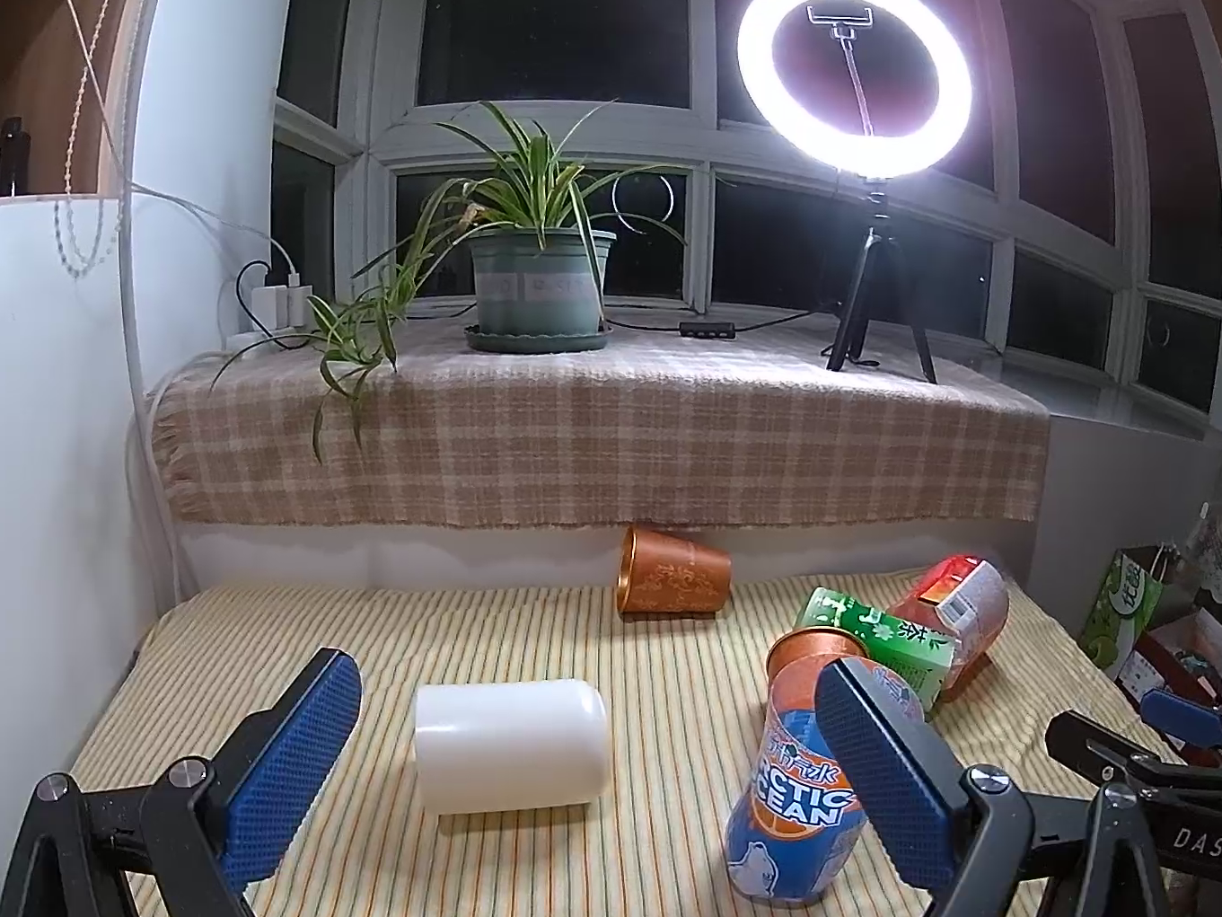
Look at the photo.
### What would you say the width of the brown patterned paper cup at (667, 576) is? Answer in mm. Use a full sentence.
The brown patterned paper cup at (667, 576) has a width of 60 mm.

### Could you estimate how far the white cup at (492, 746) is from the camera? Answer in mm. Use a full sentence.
The white cup at (492, 746) lies at roughly 243 mm from the camera.

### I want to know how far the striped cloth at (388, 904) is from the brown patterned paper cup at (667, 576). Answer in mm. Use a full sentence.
The distance from the striped cloth at (388, 904) to the brown patterned paper cup at (667, 576) is 302 mm.

